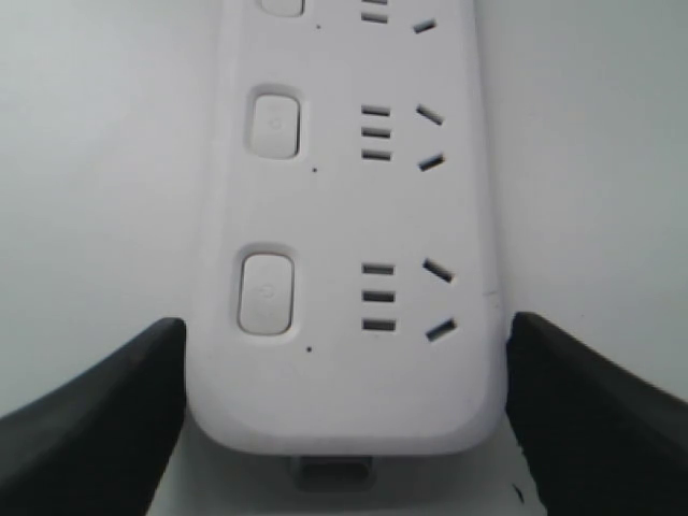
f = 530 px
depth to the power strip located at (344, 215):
12.5 cm.
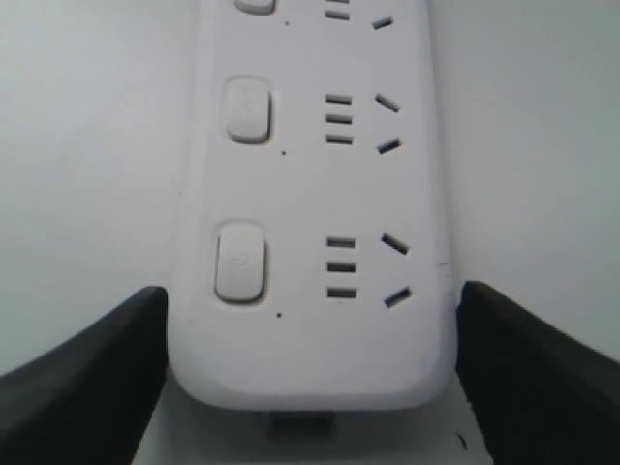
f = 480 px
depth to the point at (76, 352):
8.4 cm.
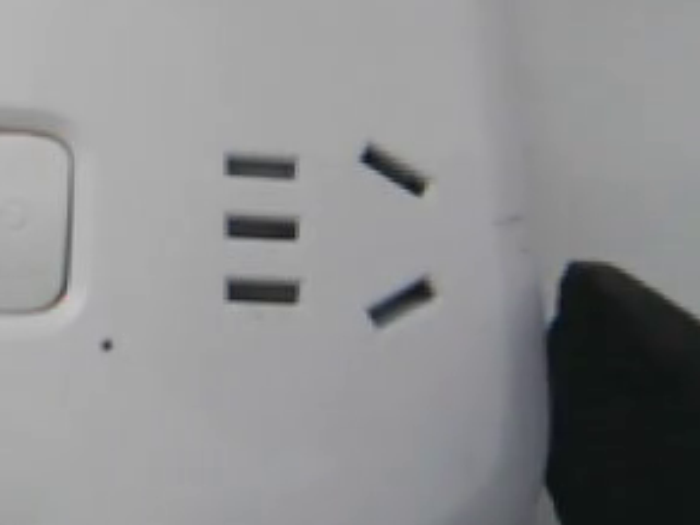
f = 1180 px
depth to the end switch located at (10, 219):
11.3 cm.
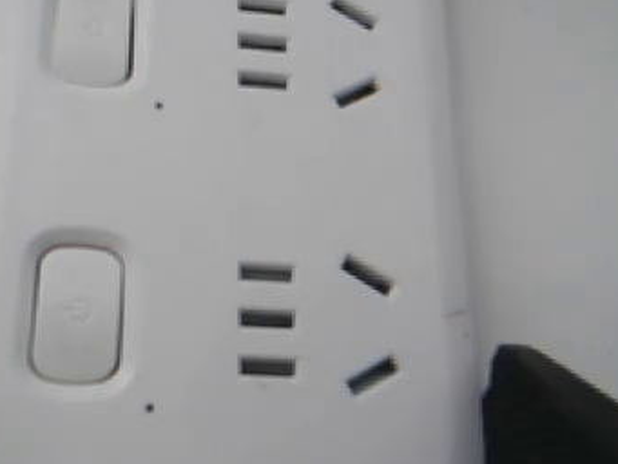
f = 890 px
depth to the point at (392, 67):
13.8 cm.
